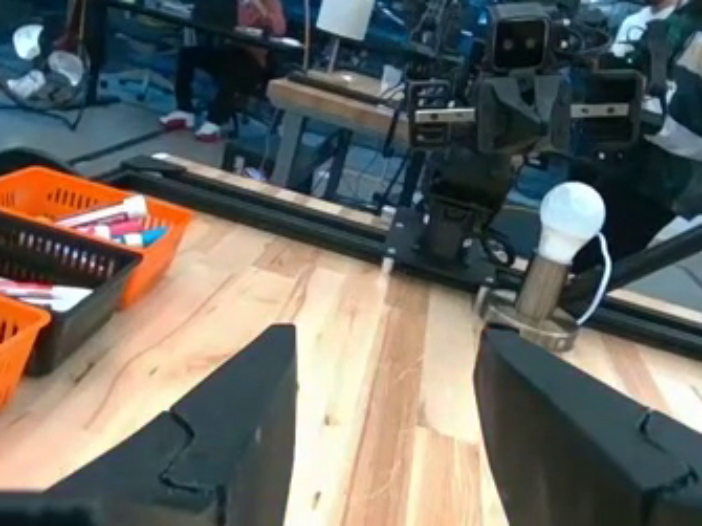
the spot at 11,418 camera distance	366 mm
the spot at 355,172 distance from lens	3241 mm
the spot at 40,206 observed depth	580 mm
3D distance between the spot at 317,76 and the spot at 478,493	1901 mm
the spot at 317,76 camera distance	2161 mm
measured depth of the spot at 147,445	66 mm
